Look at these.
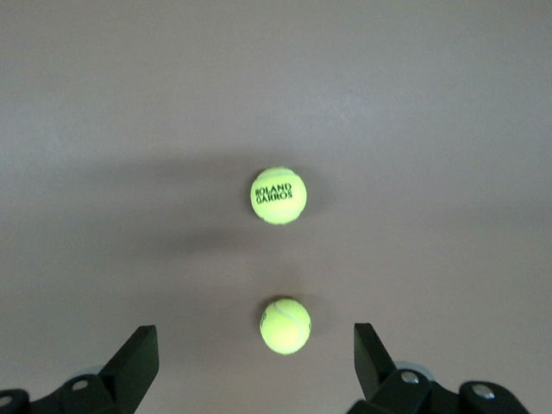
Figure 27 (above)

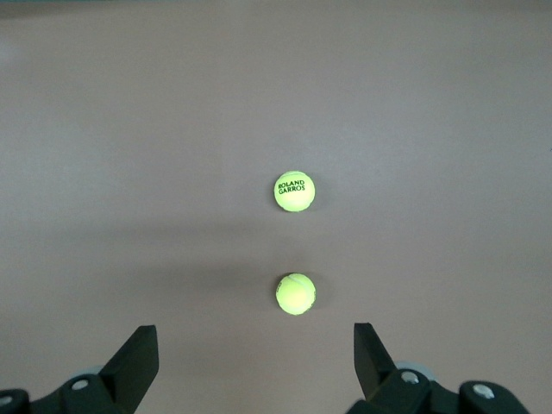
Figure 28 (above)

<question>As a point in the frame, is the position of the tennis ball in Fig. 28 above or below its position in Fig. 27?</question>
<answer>Above</answer>
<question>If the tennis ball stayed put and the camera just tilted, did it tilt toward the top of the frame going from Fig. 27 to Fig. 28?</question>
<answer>No</answer>
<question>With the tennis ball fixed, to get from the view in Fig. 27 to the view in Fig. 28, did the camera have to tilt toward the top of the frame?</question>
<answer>No</answer>
